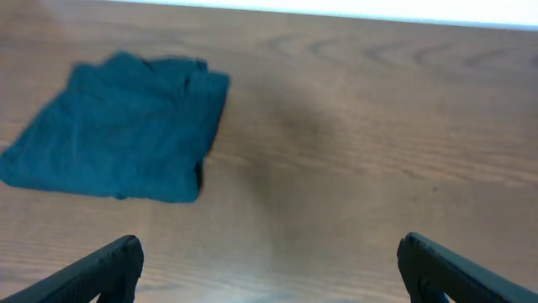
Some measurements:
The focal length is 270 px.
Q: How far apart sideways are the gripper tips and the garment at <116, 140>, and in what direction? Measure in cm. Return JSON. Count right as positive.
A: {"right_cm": -22.8}
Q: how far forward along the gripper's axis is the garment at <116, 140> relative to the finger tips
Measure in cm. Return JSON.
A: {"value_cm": 29.4}
